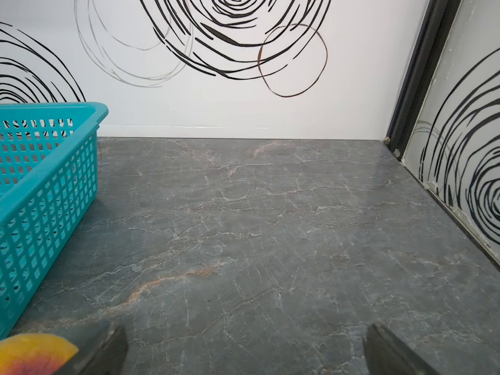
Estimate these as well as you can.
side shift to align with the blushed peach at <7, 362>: Left: 0.114 meters.
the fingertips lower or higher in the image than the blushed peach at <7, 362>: Higher.
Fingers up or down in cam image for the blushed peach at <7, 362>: Down.
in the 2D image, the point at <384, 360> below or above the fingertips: Below.
